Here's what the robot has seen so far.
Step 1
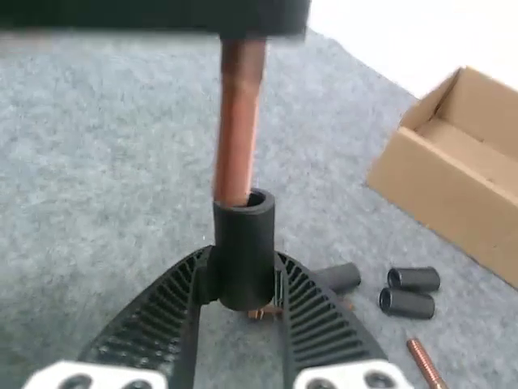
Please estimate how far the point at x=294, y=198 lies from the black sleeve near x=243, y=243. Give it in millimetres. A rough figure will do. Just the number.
217
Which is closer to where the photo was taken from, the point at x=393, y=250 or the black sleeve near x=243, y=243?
black sleeve near x=243, y=243
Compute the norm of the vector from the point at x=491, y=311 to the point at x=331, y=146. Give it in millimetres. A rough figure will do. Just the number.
200
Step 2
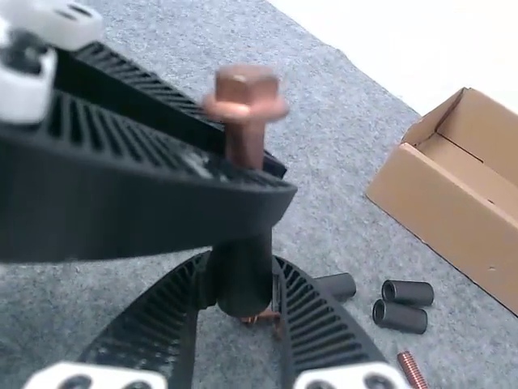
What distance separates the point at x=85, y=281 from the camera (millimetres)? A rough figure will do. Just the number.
235
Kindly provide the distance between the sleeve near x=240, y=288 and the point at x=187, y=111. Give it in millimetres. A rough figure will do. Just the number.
58
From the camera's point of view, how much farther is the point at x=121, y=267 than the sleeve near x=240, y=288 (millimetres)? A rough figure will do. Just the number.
129
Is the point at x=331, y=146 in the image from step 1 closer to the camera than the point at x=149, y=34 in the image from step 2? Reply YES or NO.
YES.
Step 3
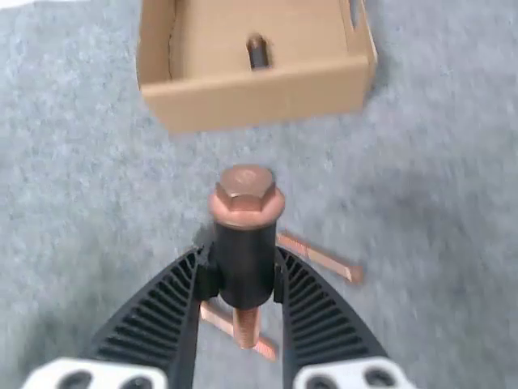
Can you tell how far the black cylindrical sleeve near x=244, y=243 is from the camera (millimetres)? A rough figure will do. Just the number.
108
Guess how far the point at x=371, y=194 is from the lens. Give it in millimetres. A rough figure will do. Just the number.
313
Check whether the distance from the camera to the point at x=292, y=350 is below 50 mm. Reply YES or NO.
NO.
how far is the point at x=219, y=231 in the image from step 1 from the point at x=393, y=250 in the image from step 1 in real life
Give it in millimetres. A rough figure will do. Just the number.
235
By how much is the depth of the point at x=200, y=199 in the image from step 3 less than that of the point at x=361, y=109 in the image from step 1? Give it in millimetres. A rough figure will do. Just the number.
98
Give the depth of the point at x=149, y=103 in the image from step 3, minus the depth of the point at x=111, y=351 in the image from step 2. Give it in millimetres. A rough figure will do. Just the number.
228
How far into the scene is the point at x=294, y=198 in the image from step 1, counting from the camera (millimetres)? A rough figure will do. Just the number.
319
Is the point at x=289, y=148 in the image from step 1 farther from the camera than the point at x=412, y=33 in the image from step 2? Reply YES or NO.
NO.
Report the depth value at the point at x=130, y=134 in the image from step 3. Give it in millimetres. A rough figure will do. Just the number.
368
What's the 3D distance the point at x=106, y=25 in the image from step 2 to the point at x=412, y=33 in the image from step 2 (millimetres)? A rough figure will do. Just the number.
375
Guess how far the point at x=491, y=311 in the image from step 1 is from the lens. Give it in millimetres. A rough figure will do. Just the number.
287
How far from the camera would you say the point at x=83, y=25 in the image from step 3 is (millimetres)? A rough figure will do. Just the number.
432
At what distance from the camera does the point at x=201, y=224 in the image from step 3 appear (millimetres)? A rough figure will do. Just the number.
323
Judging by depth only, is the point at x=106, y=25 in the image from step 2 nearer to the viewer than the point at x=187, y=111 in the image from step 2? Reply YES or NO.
NO.
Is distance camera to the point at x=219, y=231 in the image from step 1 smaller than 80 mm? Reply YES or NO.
NO.
